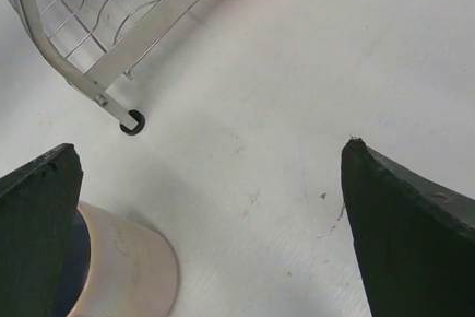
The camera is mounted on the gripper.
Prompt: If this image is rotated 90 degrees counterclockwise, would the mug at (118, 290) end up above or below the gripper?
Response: below

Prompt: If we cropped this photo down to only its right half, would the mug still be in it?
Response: no

